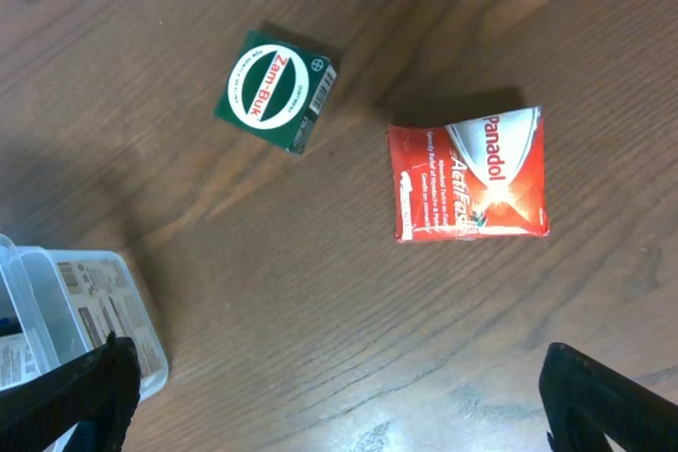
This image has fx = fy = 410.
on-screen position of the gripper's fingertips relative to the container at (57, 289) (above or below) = below
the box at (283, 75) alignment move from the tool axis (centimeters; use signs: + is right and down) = [-3.7, -4.9]
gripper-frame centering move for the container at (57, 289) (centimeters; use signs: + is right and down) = [-16.2, 5.9]
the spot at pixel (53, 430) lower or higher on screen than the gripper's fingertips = lower
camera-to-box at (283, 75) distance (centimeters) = 26.0
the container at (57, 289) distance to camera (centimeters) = 23.2
